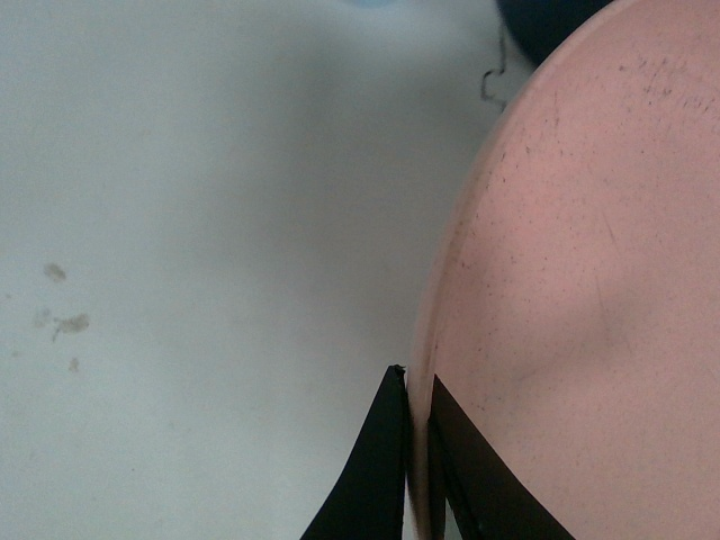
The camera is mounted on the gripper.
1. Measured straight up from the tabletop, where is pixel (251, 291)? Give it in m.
0.000
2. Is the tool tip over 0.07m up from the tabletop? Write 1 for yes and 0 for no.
1
